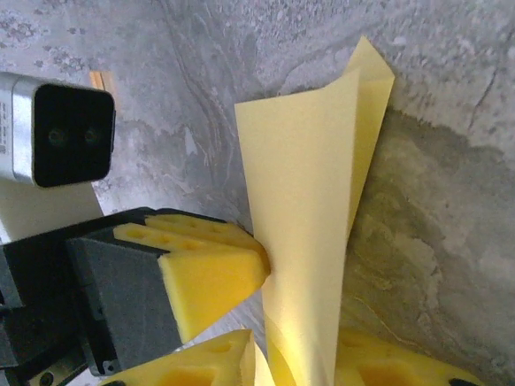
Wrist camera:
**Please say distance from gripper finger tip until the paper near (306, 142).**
55 millimeters

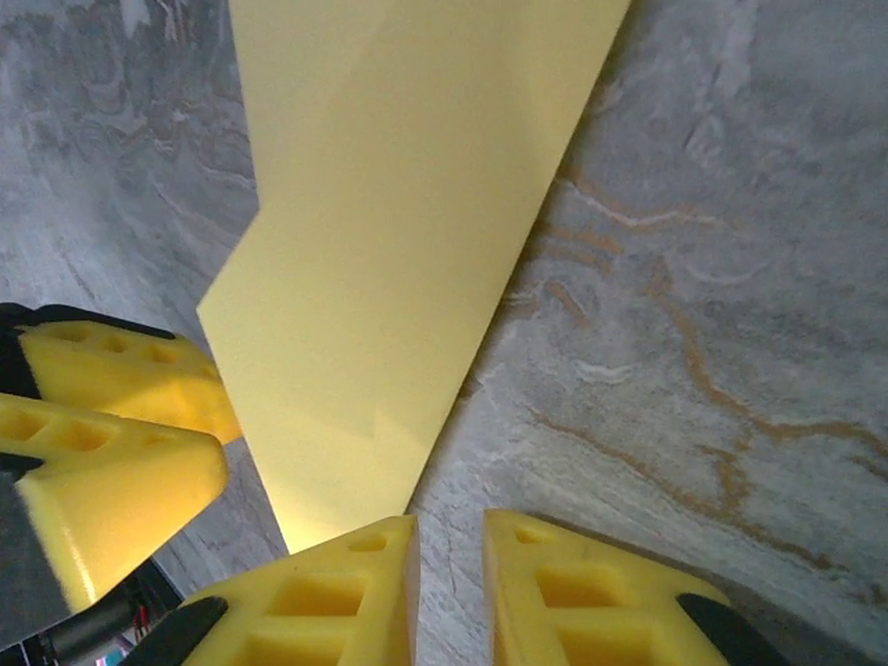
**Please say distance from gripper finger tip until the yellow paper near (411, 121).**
70 millimeters

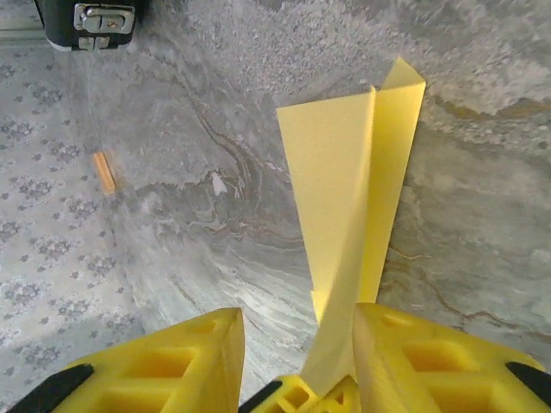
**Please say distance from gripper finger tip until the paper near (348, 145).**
89 millimeters

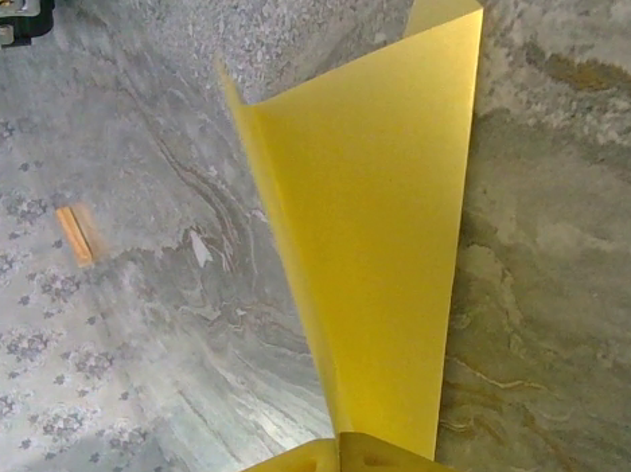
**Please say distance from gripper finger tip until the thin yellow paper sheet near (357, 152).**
62 millimeters

